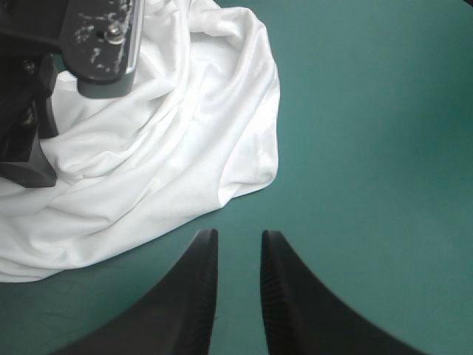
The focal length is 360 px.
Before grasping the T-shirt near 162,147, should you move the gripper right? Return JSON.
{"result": false}
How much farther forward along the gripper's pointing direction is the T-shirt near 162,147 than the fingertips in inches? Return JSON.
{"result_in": 8.6}
